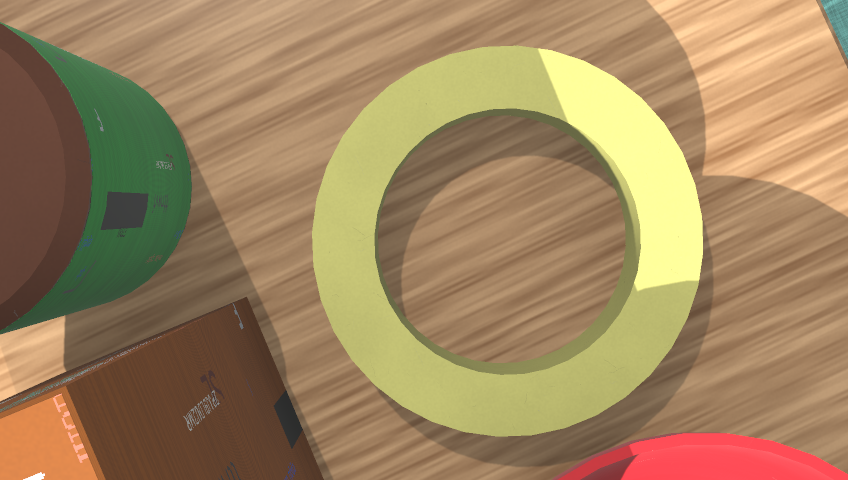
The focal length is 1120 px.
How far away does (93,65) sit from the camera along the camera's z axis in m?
0.292

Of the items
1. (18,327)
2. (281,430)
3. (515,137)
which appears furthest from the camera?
(515,137)

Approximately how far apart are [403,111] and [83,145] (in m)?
0.107

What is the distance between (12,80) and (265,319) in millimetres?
131

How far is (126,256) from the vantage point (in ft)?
0.926

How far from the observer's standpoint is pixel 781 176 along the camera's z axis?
34.1cm

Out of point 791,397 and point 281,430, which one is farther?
point 791,397

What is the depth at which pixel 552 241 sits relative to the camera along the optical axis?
1.121 feet

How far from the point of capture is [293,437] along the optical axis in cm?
32.2

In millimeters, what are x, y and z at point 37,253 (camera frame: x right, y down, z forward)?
(-80, 3, 232)

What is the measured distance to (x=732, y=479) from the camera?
0.324 meters

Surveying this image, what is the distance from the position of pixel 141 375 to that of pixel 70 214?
4.5 cm

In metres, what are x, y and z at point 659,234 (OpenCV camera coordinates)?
(0.067, -0.002, 0.317)

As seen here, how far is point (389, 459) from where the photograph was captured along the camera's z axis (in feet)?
1.127

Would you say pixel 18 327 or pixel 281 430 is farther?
pixel 281 430

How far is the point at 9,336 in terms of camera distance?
343 mm

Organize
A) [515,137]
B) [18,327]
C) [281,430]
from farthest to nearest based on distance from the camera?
[515,137], [281,430], [18,327]

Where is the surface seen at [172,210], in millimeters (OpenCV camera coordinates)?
(-71, -8, 314)

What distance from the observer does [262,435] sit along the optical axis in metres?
0.285

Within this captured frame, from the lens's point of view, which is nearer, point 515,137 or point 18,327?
point 18,327

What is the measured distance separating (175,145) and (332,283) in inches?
2.40

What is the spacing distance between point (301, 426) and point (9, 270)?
5.12 inches

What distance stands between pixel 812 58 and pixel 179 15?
19.3cm
